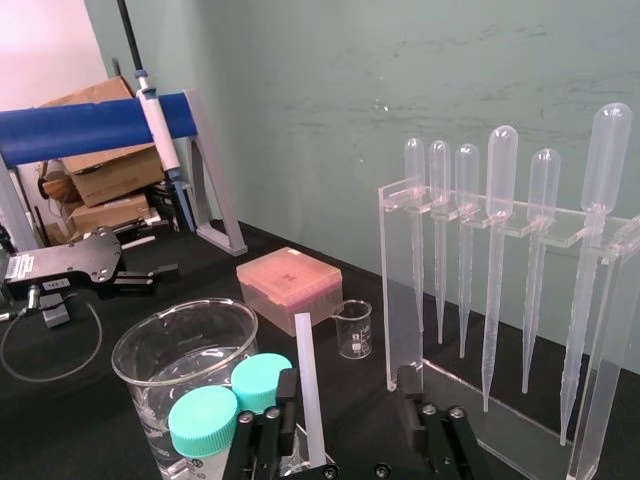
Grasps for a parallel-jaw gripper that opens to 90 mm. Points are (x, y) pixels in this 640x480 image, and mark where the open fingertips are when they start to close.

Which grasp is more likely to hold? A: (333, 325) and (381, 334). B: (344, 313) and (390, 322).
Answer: A

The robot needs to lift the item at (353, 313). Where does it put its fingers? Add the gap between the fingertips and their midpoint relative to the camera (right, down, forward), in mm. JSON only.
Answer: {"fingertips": [[324, 335], [383, 330]], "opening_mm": 60, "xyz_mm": [31, 90, 406]}

